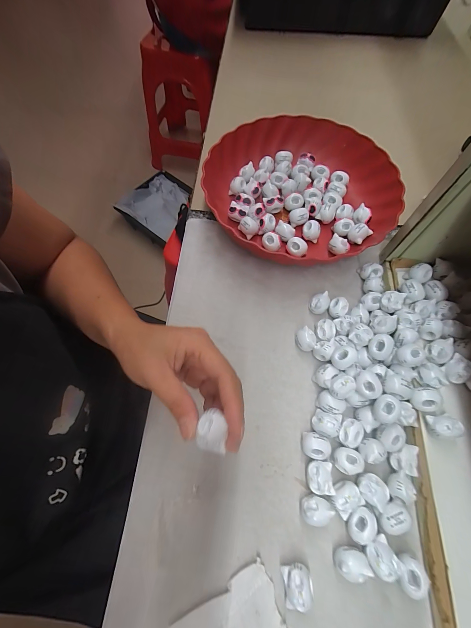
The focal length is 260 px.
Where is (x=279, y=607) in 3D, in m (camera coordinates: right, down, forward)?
(0.034, 0.227, 0.205)

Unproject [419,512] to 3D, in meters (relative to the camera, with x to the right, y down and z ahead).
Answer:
(0.157, 0.169, 0.226)

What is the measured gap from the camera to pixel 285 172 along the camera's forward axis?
37.7cm

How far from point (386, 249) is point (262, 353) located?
0.672ft

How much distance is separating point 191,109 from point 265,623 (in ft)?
5.977

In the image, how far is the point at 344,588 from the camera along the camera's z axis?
0.212 meters

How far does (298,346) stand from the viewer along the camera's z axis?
0.290m

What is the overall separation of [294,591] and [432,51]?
865 millimetres

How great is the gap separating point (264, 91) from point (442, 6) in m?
0.371

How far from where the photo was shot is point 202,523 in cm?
22.7

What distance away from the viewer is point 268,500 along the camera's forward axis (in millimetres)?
235

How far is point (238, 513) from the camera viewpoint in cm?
23.0

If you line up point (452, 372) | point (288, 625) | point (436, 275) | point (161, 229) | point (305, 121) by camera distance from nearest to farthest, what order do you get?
point (288, 625)
point (452, 372)
point (436, 275)
point (305, 121)
point (161, 229)

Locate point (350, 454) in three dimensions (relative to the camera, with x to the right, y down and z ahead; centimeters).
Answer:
(10.3, 12.5, 23.6)

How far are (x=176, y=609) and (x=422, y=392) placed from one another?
266 mm

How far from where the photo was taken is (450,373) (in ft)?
0.828

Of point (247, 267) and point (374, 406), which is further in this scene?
point (247, 267)

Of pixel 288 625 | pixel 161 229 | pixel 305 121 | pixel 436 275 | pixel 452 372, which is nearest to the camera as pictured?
pixel 288 625

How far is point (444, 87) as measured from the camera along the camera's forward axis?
1.844 feet

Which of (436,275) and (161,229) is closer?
(436,275)

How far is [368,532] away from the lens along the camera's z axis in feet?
0.690

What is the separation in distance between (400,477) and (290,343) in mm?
151
